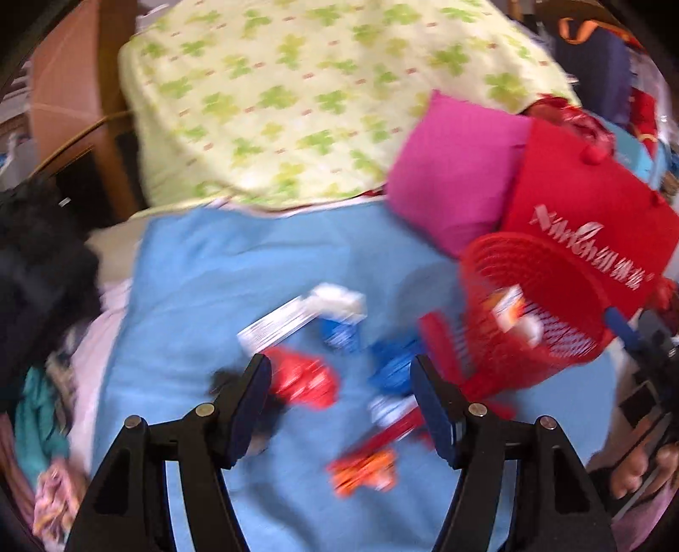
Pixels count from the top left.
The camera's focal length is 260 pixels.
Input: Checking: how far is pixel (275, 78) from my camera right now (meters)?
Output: 0.64 m
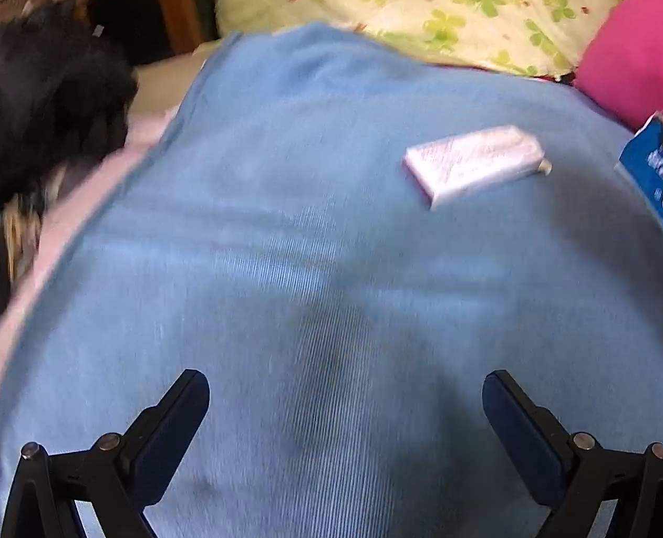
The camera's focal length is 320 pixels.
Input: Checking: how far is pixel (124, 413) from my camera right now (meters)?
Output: 0.13 m
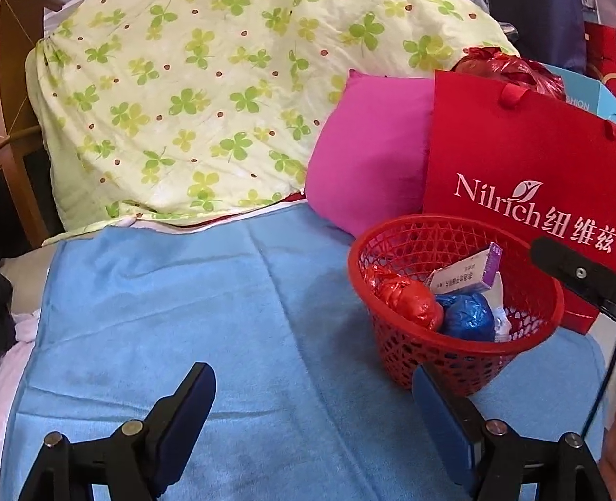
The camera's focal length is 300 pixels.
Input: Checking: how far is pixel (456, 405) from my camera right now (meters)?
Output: 0.08 m
